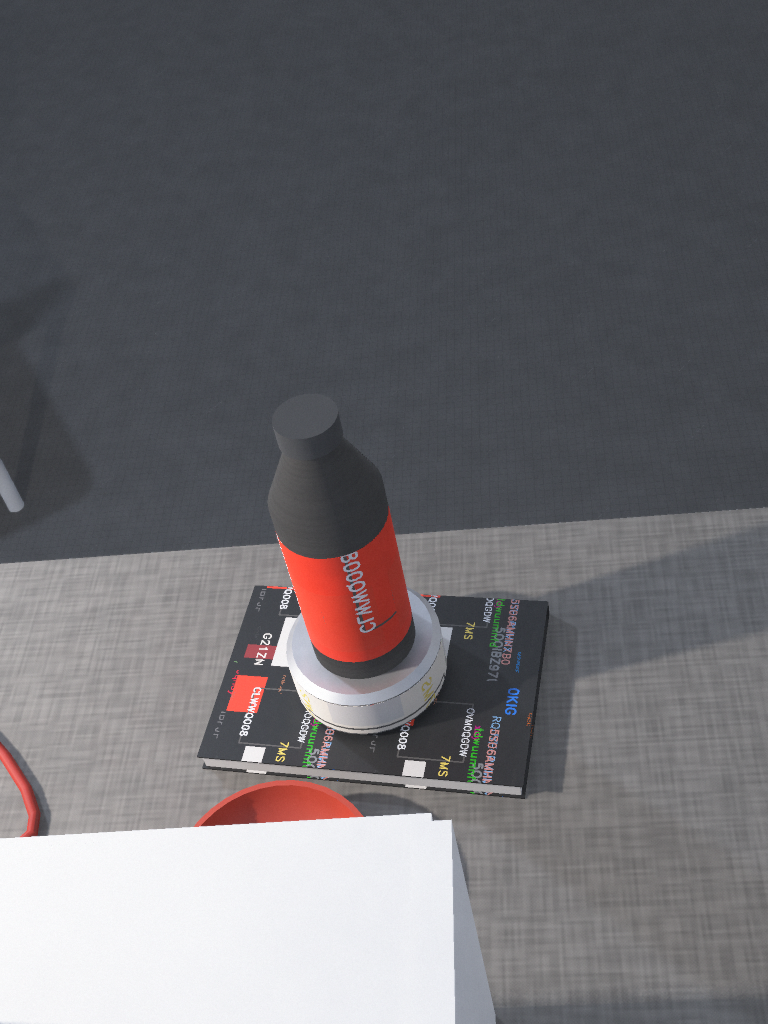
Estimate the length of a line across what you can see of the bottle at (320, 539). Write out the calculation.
Real size: about 5.4 cm
Opposite edges: (281, 549), (391, 522)
Apparent size = sqrt((391 - 281)^2 + (549 - 522)^2) = 113 px
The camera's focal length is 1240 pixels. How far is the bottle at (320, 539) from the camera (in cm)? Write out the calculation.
Depth = focal length * real size / apparent size = 1240 * 5.4 / 113 = 59.3 cm
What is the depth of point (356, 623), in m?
0.61
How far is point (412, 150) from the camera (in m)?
2.82
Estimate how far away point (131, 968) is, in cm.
41.9
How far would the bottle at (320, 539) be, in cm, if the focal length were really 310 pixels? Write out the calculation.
Depth = focal length * real size / apparent size = 310 * 5.4 / 113 = 14.8 cm
